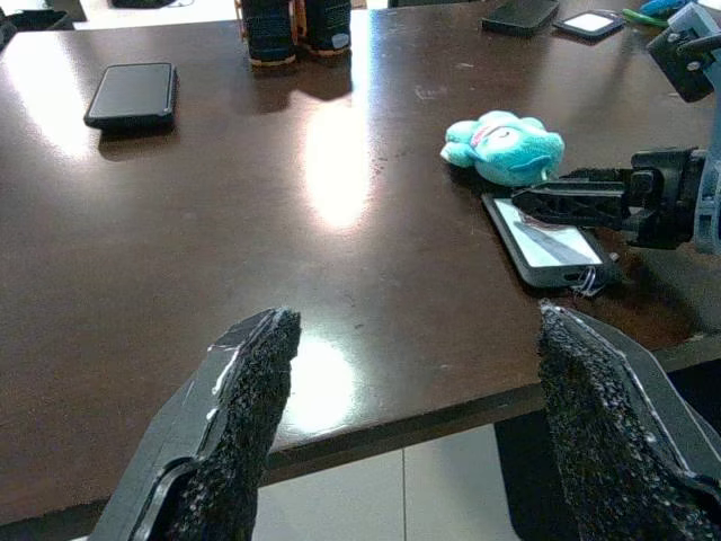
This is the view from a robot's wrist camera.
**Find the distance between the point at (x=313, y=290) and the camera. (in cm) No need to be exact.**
27cm.

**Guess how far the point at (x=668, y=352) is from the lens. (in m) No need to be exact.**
0.25m.

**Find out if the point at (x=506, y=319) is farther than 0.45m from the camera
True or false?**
False.

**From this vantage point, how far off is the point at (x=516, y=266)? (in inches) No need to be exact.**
11in.

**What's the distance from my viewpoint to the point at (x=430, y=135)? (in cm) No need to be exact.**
41cm.

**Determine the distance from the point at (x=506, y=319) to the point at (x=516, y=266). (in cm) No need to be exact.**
4cm.

